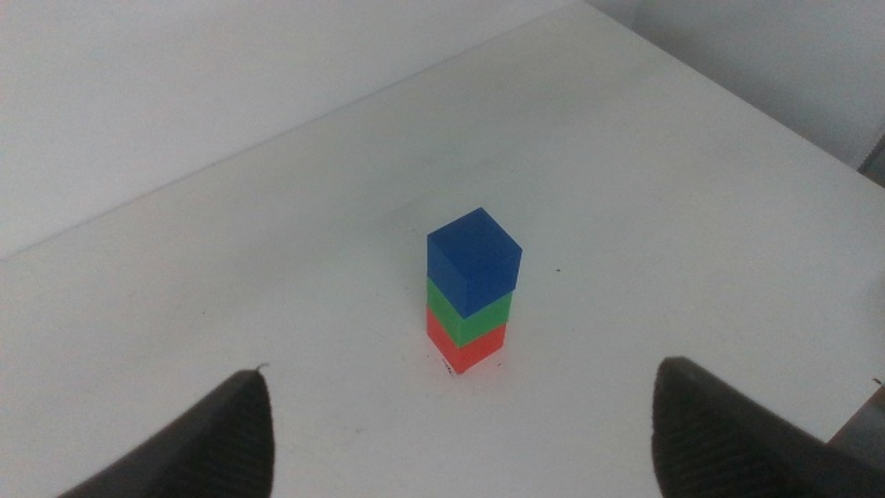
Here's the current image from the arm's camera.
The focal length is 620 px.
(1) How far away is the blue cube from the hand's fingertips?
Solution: 12.9 inches
